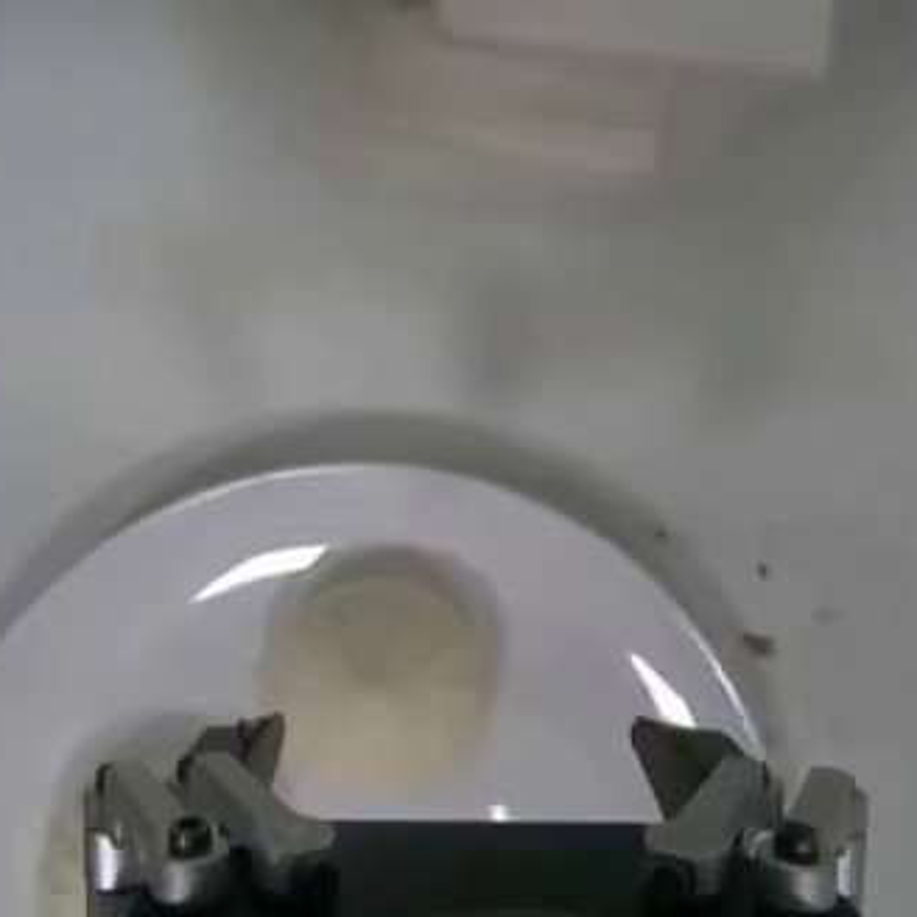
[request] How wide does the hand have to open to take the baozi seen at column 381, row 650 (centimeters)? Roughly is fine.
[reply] 9 cm, roughly.
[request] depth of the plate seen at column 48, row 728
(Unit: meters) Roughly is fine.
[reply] Depth: 0.33 m.
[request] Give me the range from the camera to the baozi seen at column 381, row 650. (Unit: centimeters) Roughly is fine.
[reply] Somewhere near 35 cm.
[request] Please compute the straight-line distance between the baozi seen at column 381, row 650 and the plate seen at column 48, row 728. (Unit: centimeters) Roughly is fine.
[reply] Roughly 12 cm.
